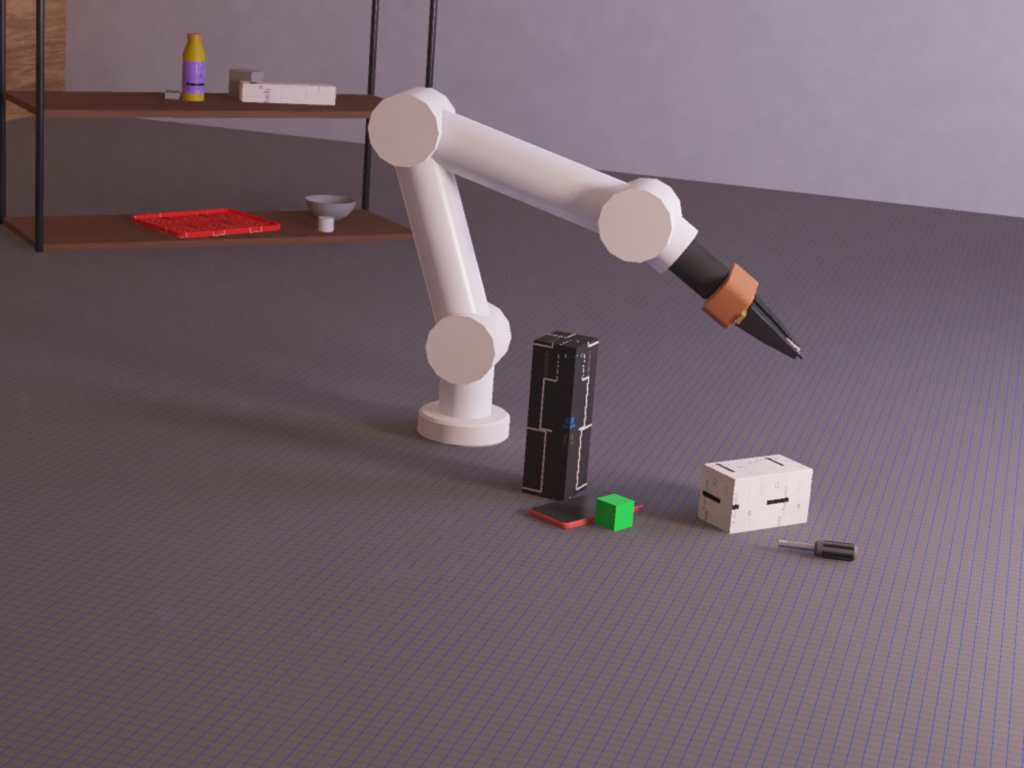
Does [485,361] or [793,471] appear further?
[485,361]

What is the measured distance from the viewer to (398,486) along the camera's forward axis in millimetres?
2468

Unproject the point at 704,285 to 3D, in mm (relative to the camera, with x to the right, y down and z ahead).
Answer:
(263, -135, 2557)

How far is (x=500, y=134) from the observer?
2585 mm

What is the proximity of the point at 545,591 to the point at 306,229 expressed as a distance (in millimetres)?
2097

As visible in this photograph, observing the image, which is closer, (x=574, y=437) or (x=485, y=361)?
(x=574, y=437)

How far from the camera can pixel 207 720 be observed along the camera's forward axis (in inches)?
69.17

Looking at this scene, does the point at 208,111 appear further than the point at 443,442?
Yes

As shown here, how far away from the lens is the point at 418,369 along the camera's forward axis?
3059 mm

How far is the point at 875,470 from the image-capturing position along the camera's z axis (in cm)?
269.2

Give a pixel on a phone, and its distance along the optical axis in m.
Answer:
(573,510), 2.398 m

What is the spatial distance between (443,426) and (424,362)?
1.526 ft

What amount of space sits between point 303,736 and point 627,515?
0.73m

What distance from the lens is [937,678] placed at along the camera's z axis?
6.483ft

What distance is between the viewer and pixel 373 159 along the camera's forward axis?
5.26 metres

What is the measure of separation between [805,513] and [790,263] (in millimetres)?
1821

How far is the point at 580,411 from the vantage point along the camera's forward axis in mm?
2448

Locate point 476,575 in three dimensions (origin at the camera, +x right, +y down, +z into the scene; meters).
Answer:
(-0.041, 0.223, 2.173)
